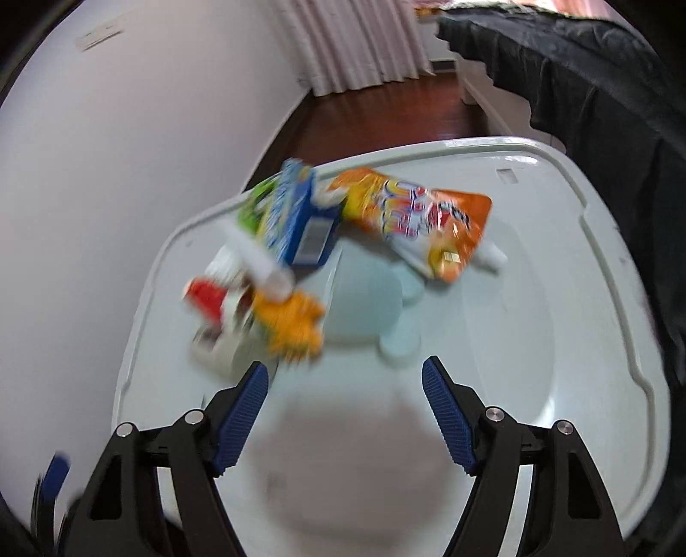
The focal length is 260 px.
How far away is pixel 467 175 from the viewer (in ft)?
0.763

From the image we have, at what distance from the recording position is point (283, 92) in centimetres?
113.1

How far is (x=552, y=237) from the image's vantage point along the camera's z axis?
17.2 centimetres

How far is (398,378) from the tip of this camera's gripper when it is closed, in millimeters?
57

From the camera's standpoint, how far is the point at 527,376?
0.455 ft

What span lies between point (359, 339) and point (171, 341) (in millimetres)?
239

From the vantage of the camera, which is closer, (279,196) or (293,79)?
(279,196)

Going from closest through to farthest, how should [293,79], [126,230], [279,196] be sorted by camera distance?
1. [279,196]
2. [126,230]
3. [293,79]

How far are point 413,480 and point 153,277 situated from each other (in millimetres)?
446

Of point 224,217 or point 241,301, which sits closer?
point 241,301

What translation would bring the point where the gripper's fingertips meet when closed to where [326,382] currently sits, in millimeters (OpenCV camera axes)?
(-15, 26, 57)

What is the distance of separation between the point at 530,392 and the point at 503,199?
0.571 feet

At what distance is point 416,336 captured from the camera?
0.592 ft

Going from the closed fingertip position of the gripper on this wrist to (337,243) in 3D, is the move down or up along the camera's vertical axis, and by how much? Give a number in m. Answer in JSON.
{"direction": "up", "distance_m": 0.087}

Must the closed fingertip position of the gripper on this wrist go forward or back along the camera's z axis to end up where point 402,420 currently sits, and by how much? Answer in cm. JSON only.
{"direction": "forward", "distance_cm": 2.7}

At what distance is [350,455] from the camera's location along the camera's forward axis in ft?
0.509

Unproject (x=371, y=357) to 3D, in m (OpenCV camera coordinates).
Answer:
(0.018, 0.043, 0.184)

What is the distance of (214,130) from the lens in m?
0.733

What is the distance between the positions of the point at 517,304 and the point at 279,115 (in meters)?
1.440

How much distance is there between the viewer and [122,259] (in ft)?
1.555

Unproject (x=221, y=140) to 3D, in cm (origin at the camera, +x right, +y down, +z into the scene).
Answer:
(-46.2, -58.3, 77.4)

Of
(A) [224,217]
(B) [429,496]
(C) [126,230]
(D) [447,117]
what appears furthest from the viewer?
(D) [447,117]

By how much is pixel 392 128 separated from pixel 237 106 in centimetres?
68.8

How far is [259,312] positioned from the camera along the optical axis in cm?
19.0

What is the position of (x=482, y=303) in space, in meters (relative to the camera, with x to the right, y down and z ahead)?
(0.099, 0.005, 0.174)

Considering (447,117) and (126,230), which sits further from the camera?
(447,117)

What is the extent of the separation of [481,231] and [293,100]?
1628 millimetres
